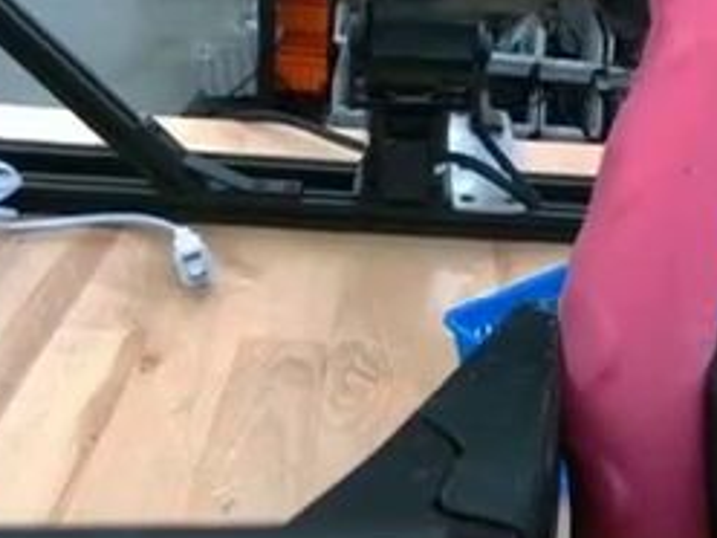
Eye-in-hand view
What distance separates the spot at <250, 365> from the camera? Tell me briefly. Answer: Depth: 49.5 centimetres.
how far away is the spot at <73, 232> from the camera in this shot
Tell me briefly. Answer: Somewhere near 61.9 centimetres.
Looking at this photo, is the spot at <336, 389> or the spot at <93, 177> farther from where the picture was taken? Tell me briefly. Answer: My answer is the spot at <93, 177>.
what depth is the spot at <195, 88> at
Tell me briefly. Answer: 304.8 centimetres from the camera.
